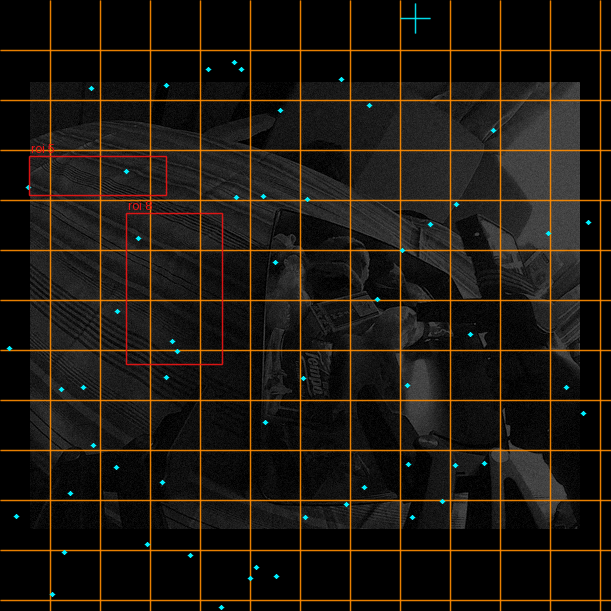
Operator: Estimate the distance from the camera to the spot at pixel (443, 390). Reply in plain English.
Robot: 28.4 centimetres or so.
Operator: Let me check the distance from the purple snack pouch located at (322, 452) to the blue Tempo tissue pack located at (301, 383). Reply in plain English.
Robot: Best guess: 5.2 centimetres.
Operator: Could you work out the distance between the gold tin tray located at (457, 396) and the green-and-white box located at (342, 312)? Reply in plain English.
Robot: Straight line: 20.0 centimetres.
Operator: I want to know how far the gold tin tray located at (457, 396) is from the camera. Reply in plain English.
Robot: Estimated at 28.5 centimetres.
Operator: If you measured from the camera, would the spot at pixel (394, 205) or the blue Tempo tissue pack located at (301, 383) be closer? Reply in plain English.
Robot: The nearer one is the blue Tempo tissue pack located at (301, 383).
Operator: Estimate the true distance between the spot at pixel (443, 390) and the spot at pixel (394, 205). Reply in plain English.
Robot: Straight line: 82.8 centimetres.
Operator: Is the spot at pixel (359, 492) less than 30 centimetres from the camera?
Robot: yep
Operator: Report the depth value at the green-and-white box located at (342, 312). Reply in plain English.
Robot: It's about 23.6 centimetres away.
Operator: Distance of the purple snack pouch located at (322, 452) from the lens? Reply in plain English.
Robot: I'd say 15.2 centimetres.
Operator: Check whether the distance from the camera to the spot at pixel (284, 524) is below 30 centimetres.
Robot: yep
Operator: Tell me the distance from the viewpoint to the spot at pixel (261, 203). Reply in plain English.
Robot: Its depth is about 36.2 centimetres.
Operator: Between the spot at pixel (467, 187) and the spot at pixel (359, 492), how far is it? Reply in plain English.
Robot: Roughly 108.0 centimetres.
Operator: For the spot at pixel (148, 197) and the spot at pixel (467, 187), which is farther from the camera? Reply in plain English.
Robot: The farther one is the spot at pixel (467, 187).
